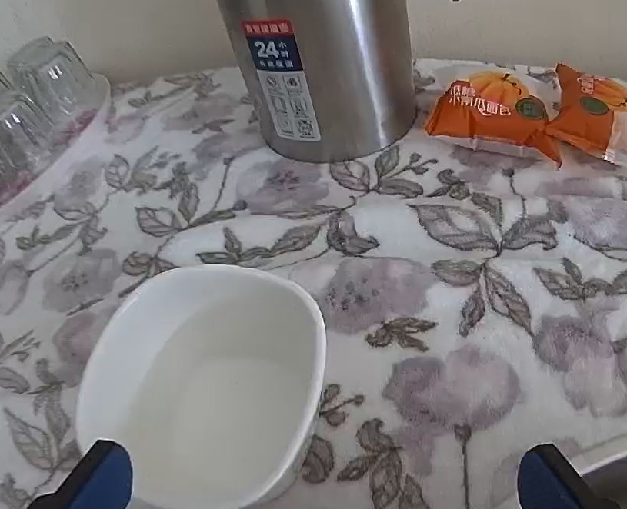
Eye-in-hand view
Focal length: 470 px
The extra depth of point (68, 9) over point (272, 444) is 25.5 centimeters.
Measured from the camera, point (538, 492) is 8.9 centimeters away.
The distance separating point (300, 316) and point (272, 444) is roughly 7.2 centimeters.
